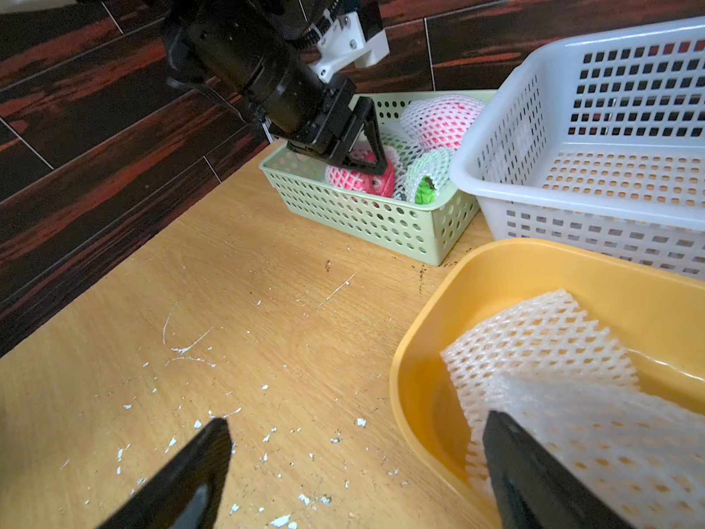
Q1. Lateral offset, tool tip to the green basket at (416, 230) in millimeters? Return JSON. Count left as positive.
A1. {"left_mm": -61}

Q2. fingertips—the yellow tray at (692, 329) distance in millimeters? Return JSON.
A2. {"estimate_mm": 218}

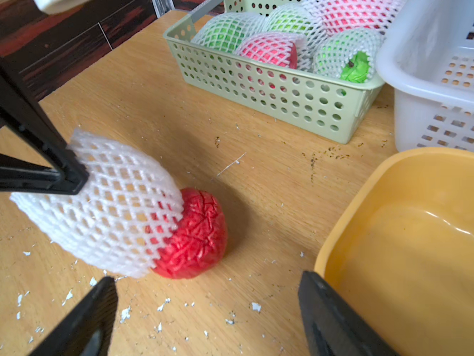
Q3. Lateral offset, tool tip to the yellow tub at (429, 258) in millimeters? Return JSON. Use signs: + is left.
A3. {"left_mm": -174}

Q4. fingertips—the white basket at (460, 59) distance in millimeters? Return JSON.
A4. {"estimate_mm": 406}

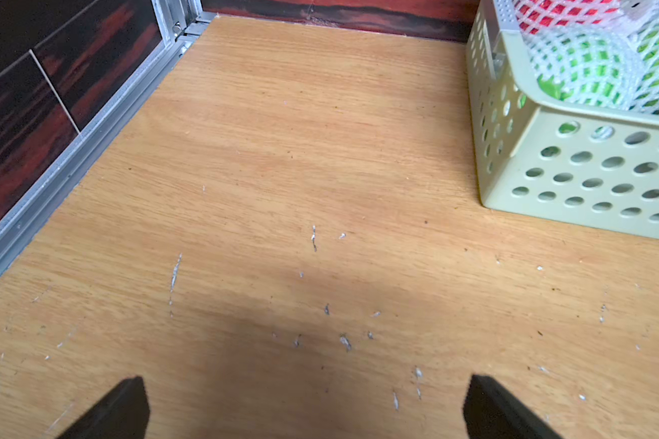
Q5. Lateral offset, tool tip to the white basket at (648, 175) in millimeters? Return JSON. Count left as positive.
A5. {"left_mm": -181}

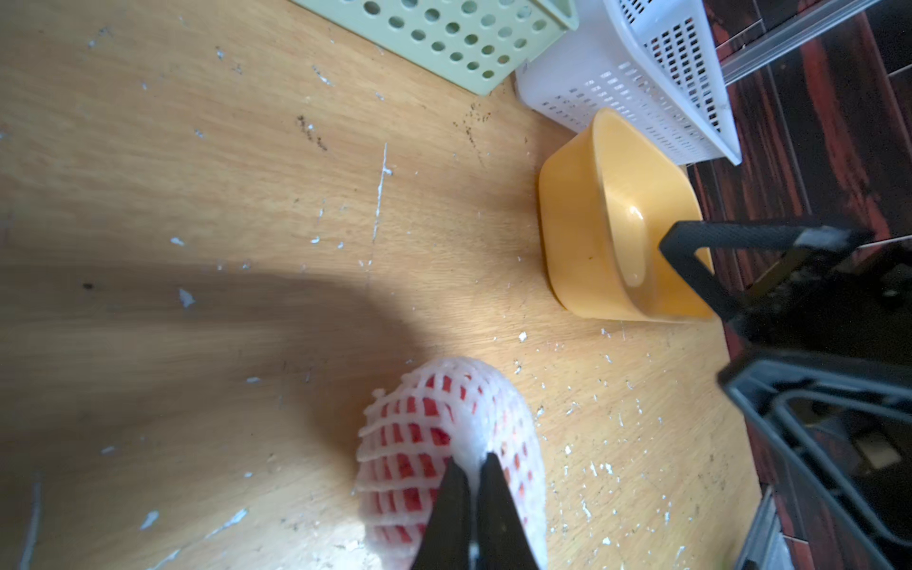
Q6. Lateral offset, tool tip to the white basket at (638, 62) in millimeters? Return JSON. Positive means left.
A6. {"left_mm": -111}

